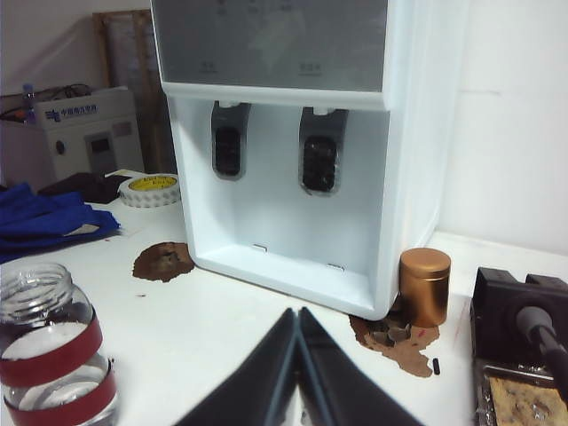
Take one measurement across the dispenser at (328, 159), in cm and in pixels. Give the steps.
Actual size ≈ 32.0 cm
Endpoints: (177, 159), (445, 159)
Apparent size = 445 − 177 = 268 px
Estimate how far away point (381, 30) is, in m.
0.282
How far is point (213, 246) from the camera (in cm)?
49.1
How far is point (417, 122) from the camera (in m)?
0.349
